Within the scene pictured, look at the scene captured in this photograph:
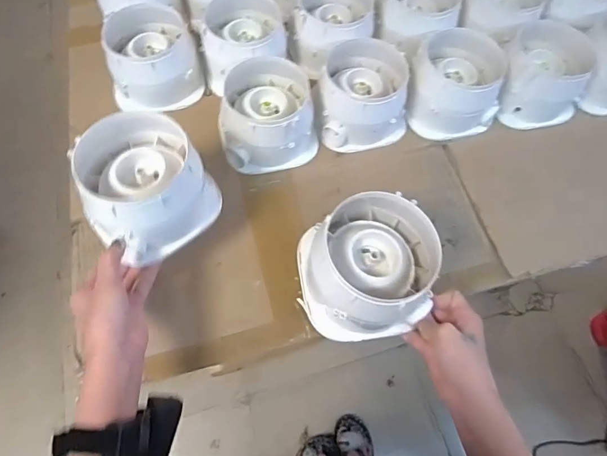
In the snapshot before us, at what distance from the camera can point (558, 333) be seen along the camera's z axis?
1495 mm

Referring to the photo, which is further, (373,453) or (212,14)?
(373,453)

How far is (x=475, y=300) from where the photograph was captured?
1.50 metres

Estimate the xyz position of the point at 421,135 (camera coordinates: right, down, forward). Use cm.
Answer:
(18.1, -14.5, 65.0)

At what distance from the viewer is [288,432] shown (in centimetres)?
132.7

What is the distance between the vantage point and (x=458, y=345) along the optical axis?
43.1cm

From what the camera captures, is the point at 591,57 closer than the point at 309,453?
Yes

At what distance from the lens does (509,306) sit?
4.932 ft

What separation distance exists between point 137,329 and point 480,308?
1.33 m

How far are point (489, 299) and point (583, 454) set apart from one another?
0.47 m

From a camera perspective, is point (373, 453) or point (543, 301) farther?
point (543, 301)

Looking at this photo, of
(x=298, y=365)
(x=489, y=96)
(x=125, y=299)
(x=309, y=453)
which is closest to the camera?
(x=125, y=299)

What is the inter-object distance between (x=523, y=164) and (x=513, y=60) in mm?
338

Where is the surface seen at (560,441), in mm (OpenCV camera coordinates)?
(724, 593, 1313)

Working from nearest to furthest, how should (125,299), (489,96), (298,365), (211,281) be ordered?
(125,299) < (211,281) < (489,96) < (298,365)

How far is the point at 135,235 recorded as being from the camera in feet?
1.45

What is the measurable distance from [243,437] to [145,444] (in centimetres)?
98.2

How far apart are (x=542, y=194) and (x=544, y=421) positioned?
801 mm

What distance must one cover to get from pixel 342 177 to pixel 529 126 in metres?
0.31

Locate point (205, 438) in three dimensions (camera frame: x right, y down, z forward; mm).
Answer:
(-279, 587, 1289)

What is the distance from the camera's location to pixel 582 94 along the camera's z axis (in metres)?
0.64

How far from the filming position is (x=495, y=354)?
138.2 cm

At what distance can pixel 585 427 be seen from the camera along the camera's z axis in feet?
4.67
